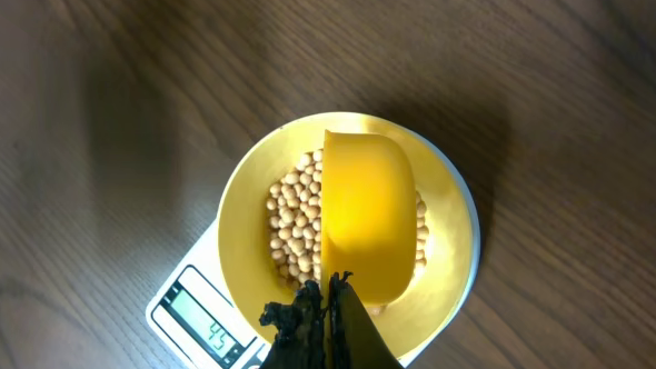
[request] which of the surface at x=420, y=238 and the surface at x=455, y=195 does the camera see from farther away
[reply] surface at x=420, y=238
